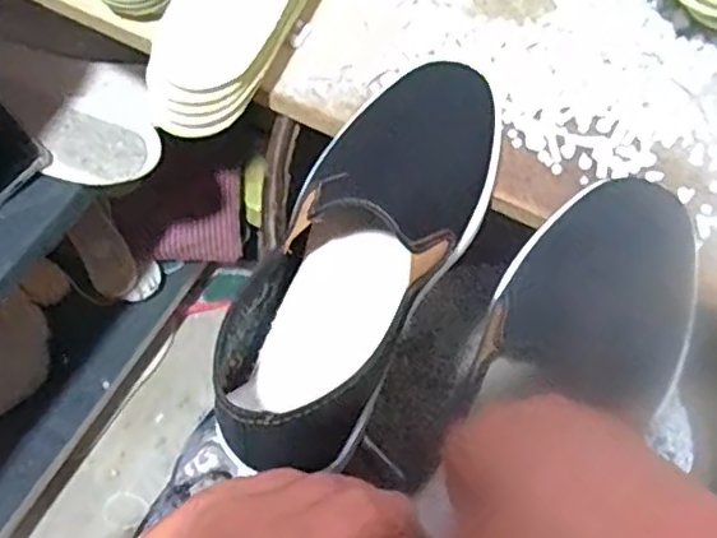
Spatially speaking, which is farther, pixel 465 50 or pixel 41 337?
pixel 41 337

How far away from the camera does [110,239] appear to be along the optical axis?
36.11 inches

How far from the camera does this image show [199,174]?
36.34 inches

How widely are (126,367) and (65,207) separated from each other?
1.071ft

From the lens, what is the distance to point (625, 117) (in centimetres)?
43.7

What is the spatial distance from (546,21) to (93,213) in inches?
24.18

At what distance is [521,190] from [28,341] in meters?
0.73

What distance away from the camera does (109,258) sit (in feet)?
3.05

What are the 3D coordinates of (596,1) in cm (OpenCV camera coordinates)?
(15.9, -17.9, 47.8)

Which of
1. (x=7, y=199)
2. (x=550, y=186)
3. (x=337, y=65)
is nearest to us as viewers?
(x=550, y=186)

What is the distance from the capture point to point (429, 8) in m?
0.48

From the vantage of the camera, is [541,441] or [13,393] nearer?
[541,441]

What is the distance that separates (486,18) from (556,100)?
79mm

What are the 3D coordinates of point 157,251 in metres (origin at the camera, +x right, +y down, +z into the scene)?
(-0.271, -0.023, 0.961)

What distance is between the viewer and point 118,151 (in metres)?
0.67

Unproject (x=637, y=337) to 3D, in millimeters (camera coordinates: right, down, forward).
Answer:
(136, 33, 348)

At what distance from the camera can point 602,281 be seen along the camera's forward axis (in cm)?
36.4

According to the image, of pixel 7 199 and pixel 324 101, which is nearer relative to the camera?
pixel 324 101

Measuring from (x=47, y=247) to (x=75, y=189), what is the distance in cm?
6.1

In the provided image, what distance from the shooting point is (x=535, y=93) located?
445mm

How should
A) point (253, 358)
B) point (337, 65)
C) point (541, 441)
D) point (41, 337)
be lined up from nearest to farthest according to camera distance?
point (541, 441)
point (253, 358)
point (337, 65)
point (41, 337)

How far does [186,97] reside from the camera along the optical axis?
1.367ft

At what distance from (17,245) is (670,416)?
0.81m
